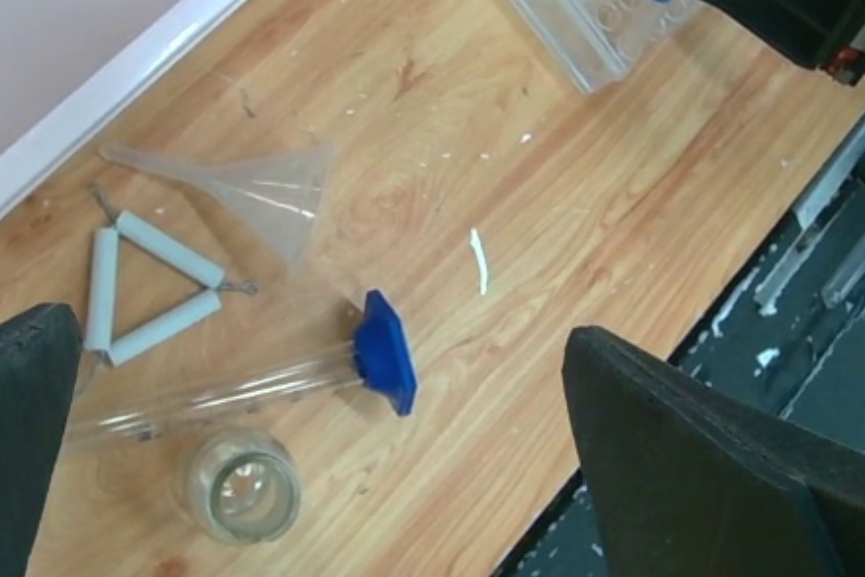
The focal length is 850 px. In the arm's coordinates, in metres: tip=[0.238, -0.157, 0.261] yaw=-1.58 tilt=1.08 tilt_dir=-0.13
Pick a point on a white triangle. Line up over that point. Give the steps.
White triangle: at (142, 289)
Spot straight below the gripper: (201, 369)
Offset right in the picture ≈ -0.028 m
Offset up in the picture ≈ 0.036 m
Picture right, in the arm's axes = (cos(yaw), sin(yaw)) = (cos(-1.58), sin(-1.58)) = (-0.009, -1.000)
Picture up, in the arm's axes = (-sin(yaw), cos(yaw)) = (1.000, -0.009)
Move = offset right * picture right + offset up * picture up = -0.028 * (-0.009, -1.000) + 0.036 * (1.000, -0.009) = (0.036, 0.028) m
Goal = tip + move = (0.238, -0.157) + (0.036, 0.028) = (0.274, -0.129) m
Length of the move = sqrt(0.036^2 + 0.028^2) = 0.046 m
Already lined up (within 0.02 m)? 0.046 >= 0.02, so no
